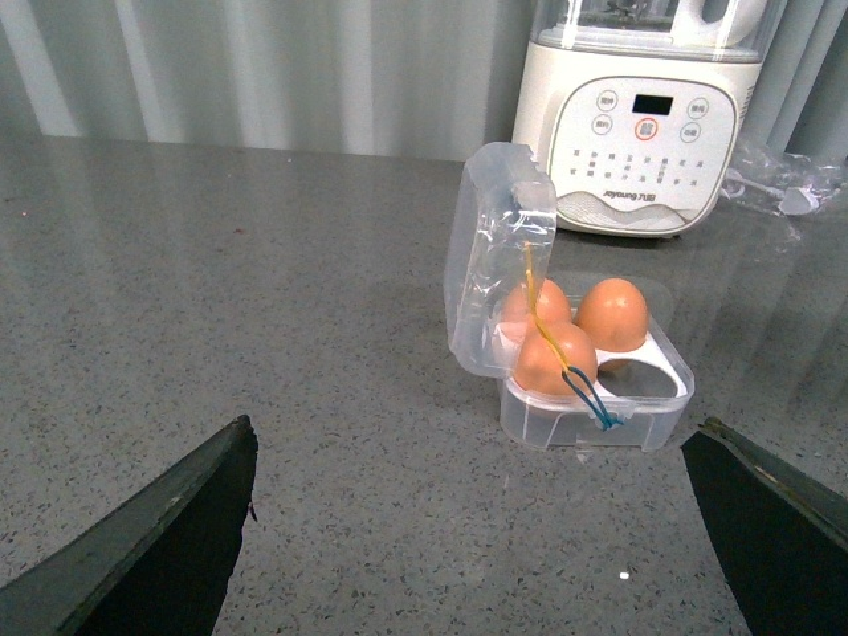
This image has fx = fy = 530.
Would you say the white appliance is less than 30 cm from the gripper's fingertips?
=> no
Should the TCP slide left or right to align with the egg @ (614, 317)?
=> right
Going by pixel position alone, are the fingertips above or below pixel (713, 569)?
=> above
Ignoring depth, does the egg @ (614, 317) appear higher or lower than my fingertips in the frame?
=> higher
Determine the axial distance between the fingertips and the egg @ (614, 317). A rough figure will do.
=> 18 cm
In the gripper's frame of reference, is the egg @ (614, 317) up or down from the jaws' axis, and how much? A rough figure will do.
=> 7 cm down
